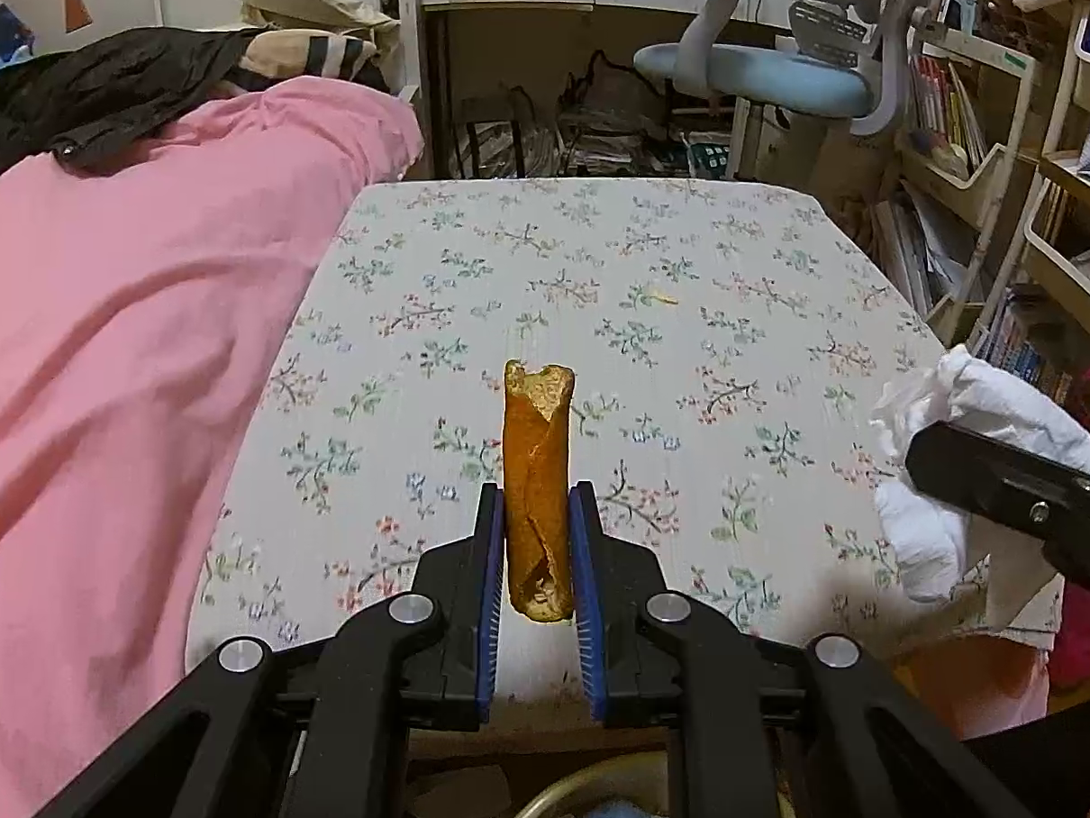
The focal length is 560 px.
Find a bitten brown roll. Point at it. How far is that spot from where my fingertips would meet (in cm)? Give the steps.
Where the fingertips would meet: at (527, 507), depth ≈ 13.1 cm
Bitten brown roll: at (538, 470), depth ≈ 12.1 cm
Ahead = object depth − fingertip depth = 12.1 − 13.1 = -1.0 cm
Right of the fingertips ≈ 0.2 cm
Down from the fingertips ≈ -1.1 cm
Distance = √(ahead² + right² + down²) = √((-1.0)² + 0.2² + (-1.1)²) = 1.5 cm
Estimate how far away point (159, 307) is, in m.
0.303
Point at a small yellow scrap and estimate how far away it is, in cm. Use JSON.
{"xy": [659, 296], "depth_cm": 41.3}
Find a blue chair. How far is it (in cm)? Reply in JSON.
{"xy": [788, 82], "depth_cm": 69.8}
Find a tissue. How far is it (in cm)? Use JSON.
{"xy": [984, 407], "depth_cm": 9.9}
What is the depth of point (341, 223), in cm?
50.7
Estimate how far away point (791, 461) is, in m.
0.281
